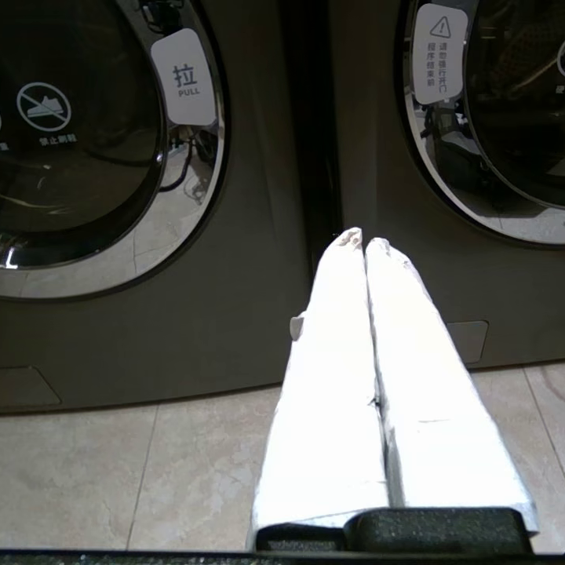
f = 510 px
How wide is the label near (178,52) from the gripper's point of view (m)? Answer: 0.053 meters or so.
